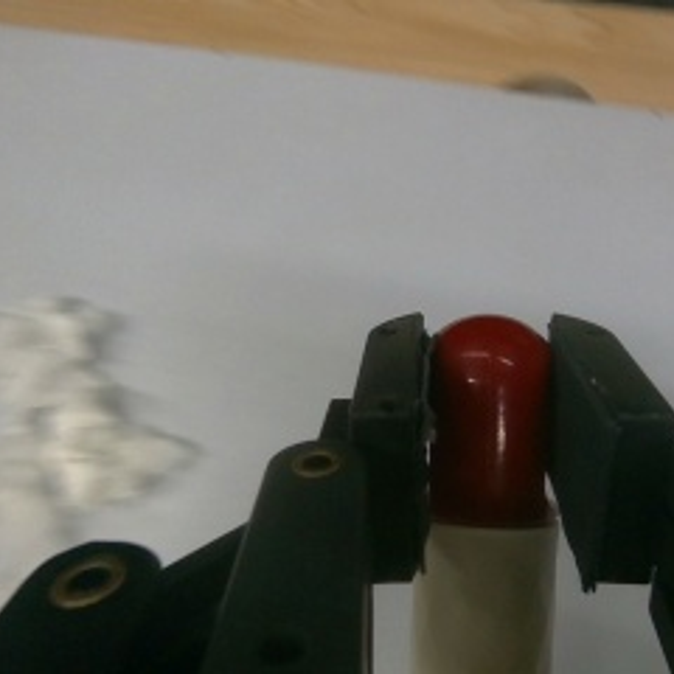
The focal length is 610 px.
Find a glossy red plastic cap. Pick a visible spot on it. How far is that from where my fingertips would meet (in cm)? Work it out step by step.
Where the fingertips would meet: pixel (474, 372), depth: about 11.2 cm
Glossy red plastic cap: pixel (490, 358), depth: about 9.1 cm
Ahead = object depth - fingertip depth = 9.1 - 11.2 = -2.1 cm
Right of the fingertips: about 0.1 cm
Down from the fingertips: about -0.3 cm
Straight-line distance = sqrt(ahead^2 + right^2 + down^2) = sqrt((-2.1)^2 + 0.1^2 + (-0.3)^2) = 2.1 cm
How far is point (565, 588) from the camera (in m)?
0.16
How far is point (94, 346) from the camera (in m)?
0.21
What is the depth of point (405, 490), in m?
0.08
